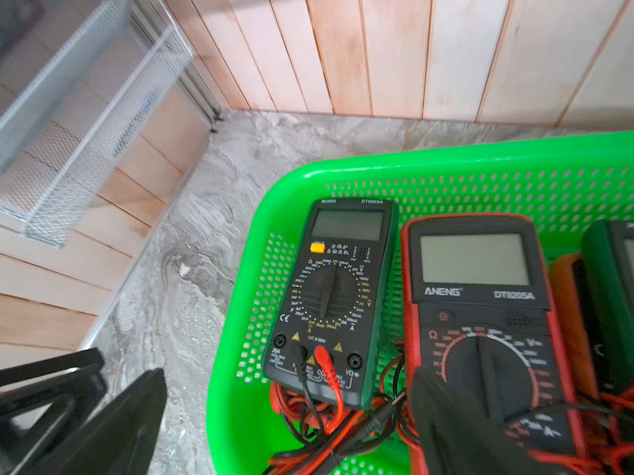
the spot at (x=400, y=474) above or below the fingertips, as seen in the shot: Below
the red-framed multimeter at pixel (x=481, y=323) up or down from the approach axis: Down
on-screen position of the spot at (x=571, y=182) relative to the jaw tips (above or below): Above
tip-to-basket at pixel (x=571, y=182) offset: Right by 0.208 meters, up by 0.032 meters, forward by 0.132 meters
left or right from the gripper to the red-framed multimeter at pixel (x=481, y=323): Right
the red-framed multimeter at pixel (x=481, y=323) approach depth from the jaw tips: 0.068 meters
